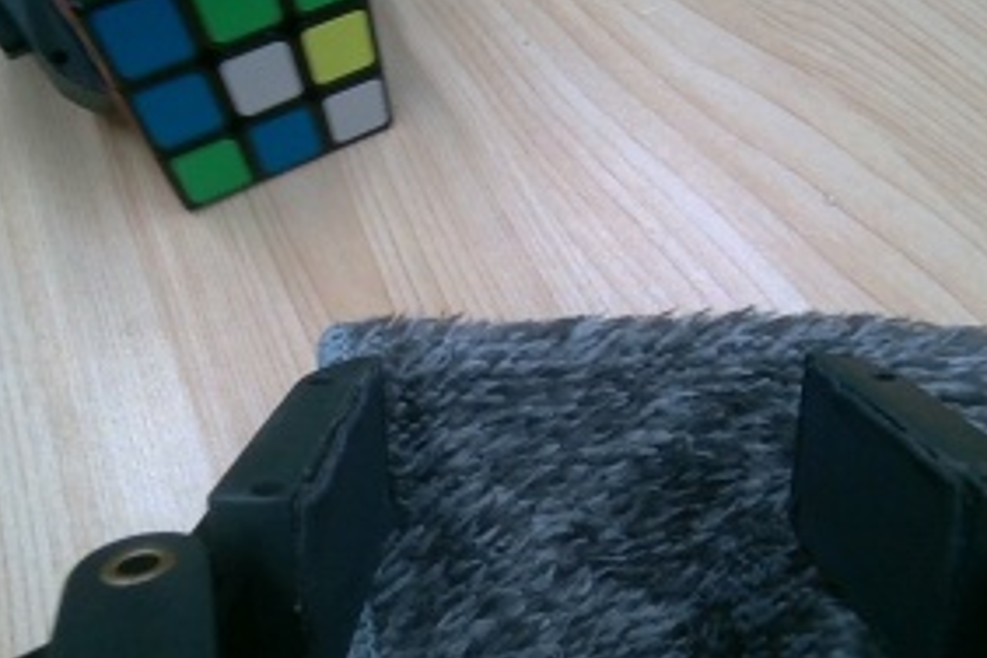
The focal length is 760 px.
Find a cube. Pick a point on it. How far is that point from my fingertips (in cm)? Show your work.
Where the fingertips would meet: at (587, 397), depth: about 11.2 cm
Cube: at (222, 19), depth: about 15.3 cm
Forward = object depth - fingertip depth = 15.3 - 11.2 = 4.1 cm
Right of the fingertips: about -7.1 cm
Down from the fingertips: about -7.4 cm
Distance = sqrt(forward^2 + right^2 + down^2) = sqrt(4.1^2 + (-7.1)^2 + (-7.4)^2) = 11.0 cm
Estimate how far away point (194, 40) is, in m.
0.153
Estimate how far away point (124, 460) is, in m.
0.150
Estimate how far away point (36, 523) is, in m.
0.144
